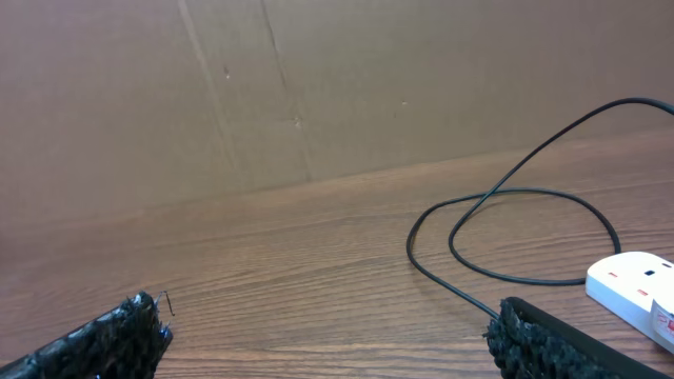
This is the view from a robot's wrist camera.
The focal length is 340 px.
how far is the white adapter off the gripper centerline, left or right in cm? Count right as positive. 23.9
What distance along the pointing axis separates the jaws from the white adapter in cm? 14.9
